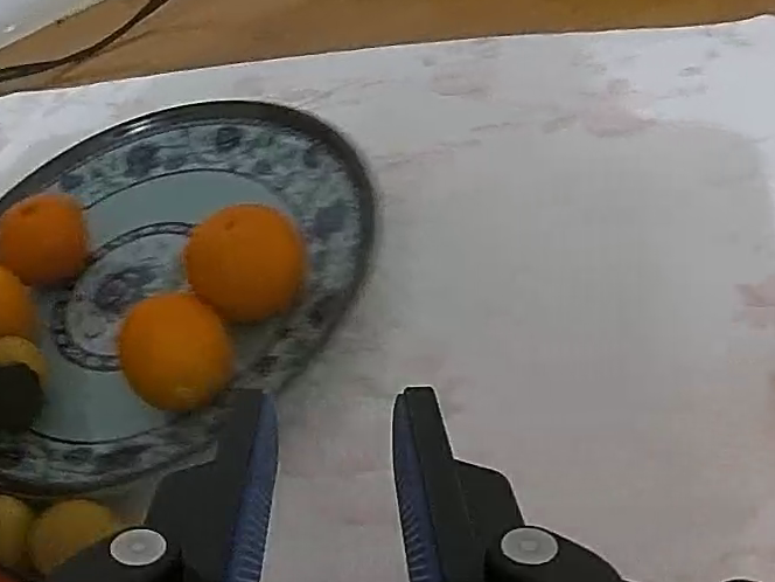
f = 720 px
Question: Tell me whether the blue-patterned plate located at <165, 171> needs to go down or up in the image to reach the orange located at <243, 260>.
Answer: down

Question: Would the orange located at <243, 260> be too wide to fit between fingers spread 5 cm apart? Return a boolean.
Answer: false

